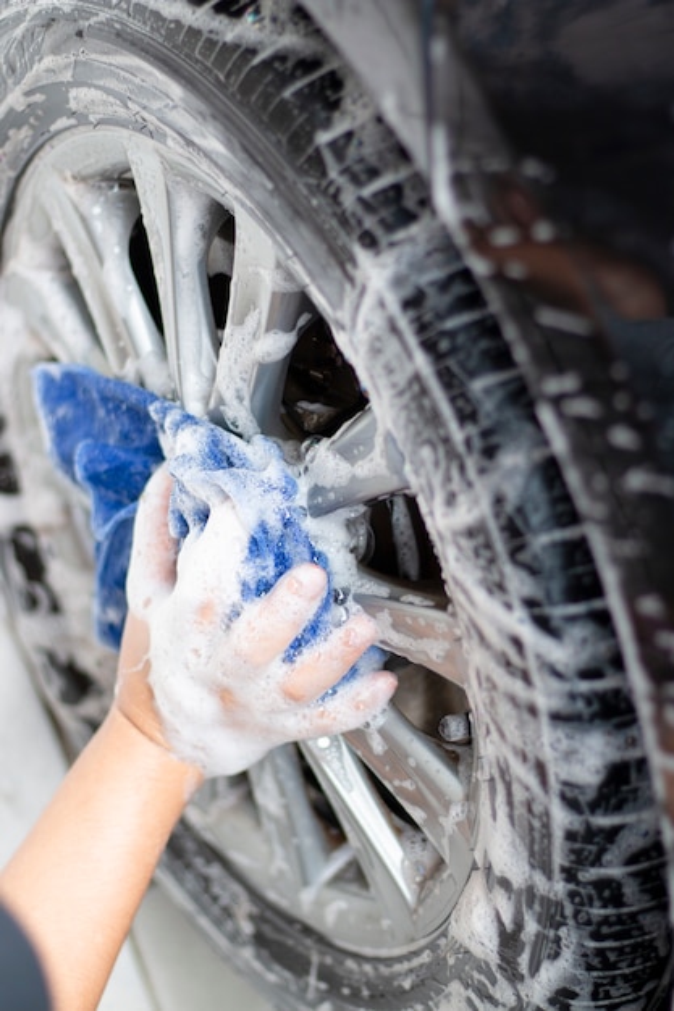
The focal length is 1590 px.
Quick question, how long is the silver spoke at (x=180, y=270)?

Approximately 17.0 centimetres.

